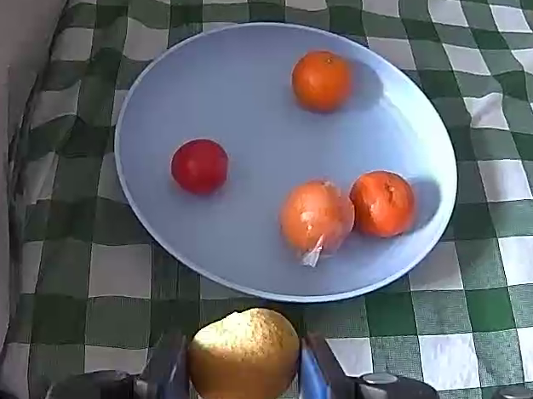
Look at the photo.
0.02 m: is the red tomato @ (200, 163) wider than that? Yes
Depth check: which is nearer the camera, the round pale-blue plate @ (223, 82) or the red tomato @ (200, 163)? The red tomato
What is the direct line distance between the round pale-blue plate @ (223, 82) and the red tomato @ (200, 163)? 3.0 in
